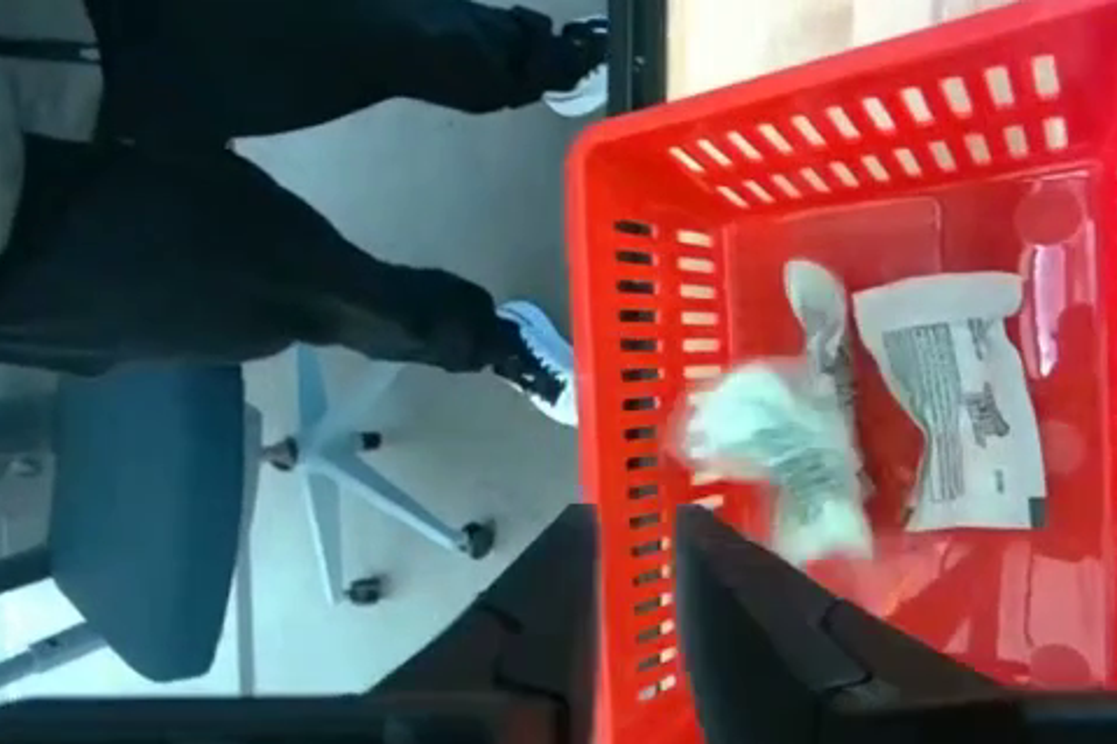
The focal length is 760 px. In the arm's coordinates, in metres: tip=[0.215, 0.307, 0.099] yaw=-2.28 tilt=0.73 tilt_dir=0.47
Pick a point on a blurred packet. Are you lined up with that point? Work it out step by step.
Blurred packet: at (770, 453)
Going straight down, the gripper lands at: (879, 461)
Offset right in the picture ≈ -0.023 m
Offset up in the picture ≈ 0.001 m
Picture right, in the arm's axes = (cos(yaw), sin(yaw)) = (cos(-2.28), sin(-2.28)) = (-0.651, -0.759)
Picture up, in the arm's axes = (-sin(yaw), cos(yaw)) = (0.759, -0.651)
Move = offset right × picture right + offset up × picture up = -0.023 × (-0.651, -0.759) + 0.001 × (0.759, -0.651) = (0.016, 0.017) m
Target = tip + move = (0.215, 0.307) + (0.016, 0.017) = (0.231, 0.324) m
Length of the move = √(0.016² + 0.017²) = 0.023 m
Lined up (within 0.02 m)? 0.023 ≥ 0.02, so no
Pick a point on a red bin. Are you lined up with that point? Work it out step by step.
Red bin: at (607, 304)
Going straight down, the gripper lands at: (879, 461)
Offset right in the picture ≈ -0.047 m
Offset up in the picture ≈ 0.038 m
Picture right, in the arm's axes = (cos(yaw), sin(yaw)) = (cos(-2.28), sin(-2.28)) = (-0.651, -0.759)
Picture up, in the arm's axes = (-sin(yaw), cos(yaw)) = (0.759, -0.651)
Move = offset right × picture right + offset up × picture up = -0.047 × (-0.651, -0.759) + 0.038 × (0.759, -0.651) = (0.059, 0.011) m
Target = tip + move = (0.215, 0.307) + (0.059, 0.011) = (0.274, 0.318) m
Length of the move = √(0.059² + 0.011²) = 0.060 m
Lined up (within 0.02 m)? 0.060 ≥ 0.02, so no
